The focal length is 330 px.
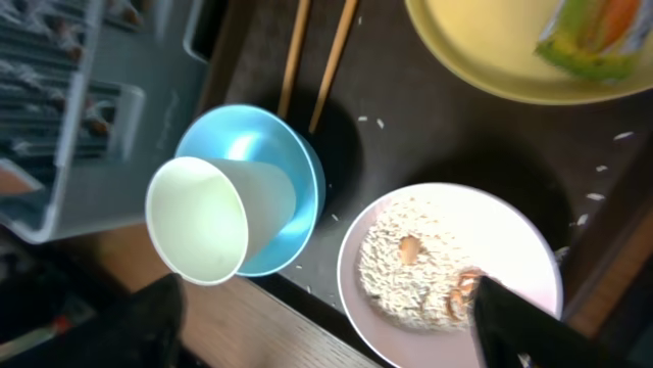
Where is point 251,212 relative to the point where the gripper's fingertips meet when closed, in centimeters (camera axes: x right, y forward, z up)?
(-4.0, 9.0, 1.8)

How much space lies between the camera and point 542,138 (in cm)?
20.0

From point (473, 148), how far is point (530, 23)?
0.079 metres

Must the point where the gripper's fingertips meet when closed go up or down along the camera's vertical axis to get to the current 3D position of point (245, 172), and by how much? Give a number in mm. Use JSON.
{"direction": "up", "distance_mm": 41}

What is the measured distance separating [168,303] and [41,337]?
370 mm

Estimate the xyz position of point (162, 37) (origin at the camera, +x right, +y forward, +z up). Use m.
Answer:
(-0.113, 0.232, 0.102)

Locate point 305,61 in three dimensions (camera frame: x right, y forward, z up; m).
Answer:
(-0.013, 0.250, 0.091)

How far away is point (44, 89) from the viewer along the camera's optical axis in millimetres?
343

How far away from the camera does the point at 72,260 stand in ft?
1.251

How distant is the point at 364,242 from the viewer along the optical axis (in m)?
0.246

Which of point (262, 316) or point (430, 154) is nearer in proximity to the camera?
point (430, 154)

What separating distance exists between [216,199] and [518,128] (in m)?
0.199

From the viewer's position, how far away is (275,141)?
0.247 m

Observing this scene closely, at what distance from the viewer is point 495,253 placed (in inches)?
7.96

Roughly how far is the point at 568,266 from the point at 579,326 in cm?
3.8

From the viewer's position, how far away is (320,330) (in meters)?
0.272

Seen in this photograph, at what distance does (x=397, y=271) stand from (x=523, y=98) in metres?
0.138

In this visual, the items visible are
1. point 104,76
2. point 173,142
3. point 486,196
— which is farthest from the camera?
point 173,142

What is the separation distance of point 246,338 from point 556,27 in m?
0.327

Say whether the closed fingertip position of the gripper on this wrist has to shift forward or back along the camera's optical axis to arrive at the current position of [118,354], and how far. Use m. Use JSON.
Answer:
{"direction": "back", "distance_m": 0.021}

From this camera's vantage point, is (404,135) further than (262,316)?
No

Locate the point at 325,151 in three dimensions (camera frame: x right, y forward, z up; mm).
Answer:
(2, 252, 23)

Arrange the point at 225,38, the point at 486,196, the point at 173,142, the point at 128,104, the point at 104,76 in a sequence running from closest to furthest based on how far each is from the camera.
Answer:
the point at 486,196 < the point at 104,76 < the point at 128,104 < the point at 225,38 < the point at 173,142

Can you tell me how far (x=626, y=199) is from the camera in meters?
0.188

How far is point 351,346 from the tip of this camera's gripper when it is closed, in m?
0.192

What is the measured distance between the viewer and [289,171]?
9.90 inches

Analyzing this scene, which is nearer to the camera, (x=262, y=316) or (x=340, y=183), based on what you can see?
(x=340, y=183)
